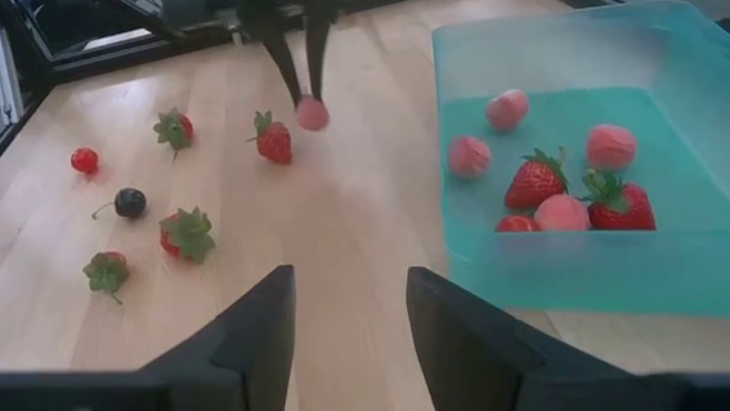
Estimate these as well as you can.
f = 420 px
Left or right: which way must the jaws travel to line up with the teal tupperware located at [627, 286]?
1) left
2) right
2)
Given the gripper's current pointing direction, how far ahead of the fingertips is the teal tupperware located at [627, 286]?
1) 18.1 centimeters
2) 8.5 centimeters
2)
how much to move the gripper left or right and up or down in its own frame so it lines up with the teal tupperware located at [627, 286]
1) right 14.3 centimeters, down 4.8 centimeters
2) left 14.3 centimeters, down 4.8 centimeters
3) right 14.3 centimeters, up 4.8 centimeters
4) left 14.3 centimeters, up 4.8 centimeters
1)
